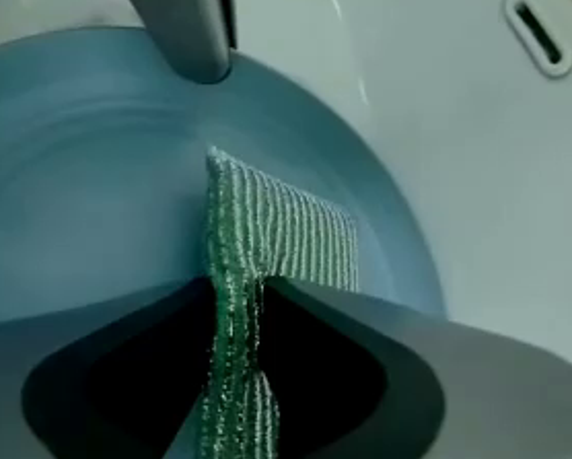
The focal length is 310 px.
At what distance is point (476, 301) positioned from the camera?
0.497ft

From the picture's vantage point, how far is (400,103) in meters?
0.184

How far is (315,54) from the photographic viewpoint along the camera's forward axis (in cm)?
20.1

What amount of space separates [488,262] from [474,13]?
0.140 metres

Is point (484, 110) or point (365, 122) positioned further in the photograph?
point (365, 122)

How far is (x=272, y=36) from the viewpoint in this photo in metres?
0.192

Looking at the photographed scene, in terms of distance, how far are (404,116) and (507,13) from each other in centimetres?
8.6

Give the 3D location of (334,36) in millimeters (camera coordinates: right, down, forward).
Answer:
(42, -147, 209)

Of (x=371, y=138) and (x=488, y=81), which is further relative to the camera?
(x=371, y=138)

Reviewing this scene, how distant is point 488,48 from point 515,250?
0.107 m

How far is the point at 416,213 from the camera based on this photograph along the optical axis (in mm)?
177

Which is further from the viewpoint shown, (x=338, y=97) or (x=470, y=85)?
(x=338, y=97)

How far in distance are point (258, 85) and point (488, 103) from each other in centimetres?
12.4

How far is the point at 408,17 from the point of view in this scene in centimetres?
17.5

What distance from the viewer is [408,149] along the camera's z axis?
18.1 centimetres

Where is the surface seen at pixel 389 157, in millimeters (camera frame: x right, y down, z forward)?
(66, -43, 189)

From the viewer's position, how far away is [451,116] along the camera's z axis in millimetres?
159

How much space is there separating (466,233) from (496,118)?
0.201ft

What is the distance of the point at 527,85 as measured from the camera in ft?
0.414

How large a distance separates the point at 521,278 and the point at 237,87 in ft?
0.539

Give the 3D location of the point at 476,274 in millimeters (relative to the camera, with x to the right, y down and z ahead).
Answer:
(95, 27, 152)
